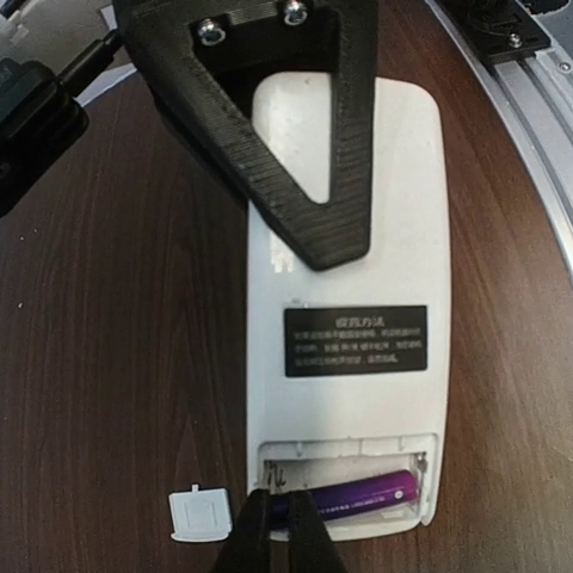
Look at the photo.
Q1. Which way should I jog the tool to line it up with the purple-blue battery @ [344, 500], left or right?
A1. right

